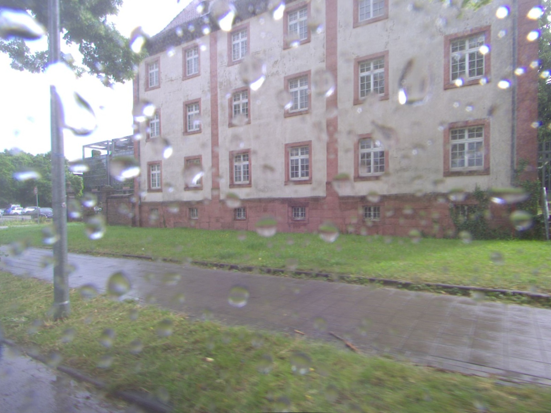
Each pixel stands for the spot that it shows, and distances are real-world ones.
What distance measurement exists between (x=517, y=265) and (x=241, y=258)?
5.76 meters

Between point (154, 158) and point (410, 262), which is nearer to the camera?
point (410, 262)

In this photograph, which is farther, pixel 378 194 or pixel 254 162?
pixel 254 162

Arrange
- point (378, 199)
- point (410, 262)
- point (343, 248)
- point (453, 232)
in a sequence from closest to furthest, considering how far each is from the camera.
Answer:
point (410, 262) < point (343, 248) < point (453, 232) < point (378, 199)

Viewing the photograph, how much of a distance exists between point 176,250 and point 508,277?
8112 millimetres

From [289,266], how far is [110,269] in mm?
4254

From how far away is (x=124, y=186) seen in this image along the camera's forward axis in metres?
79.8

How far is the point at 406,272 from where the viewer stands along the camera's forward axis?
6.05 metres

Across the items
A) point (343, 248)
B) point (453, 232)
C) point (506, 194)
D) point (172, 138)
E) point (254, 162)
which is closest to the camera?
point (343, 248)

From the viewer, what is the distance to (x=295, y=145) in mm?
17033

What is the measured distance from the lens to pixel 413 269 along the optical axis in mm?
6110

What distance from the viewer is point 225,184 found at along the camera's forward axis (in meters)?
19.7

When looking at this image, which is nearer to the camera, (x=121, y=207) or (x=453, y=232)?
(x=453, y=232)

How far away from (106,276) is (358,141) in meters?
11.5

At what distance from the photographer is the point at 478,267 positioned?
6.27 metres

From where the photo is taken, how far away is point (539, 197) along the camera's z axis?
11.4 metres

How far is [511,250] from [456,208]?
4.72 m

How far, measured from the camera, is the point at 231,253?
8615mm

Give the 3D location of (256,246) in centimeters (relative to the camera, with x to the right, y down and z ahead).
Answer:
(-55, 113, 998)

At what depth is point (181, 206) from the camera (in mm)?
21777

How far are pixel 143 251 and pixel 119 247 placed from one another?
1517 mm

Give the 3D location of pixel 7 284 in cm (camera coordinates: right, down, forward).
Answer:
(-506, 142, 662)

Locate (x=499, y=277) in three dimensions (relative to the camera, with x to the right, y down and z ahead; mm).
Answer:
(3706, 1127, 5402)
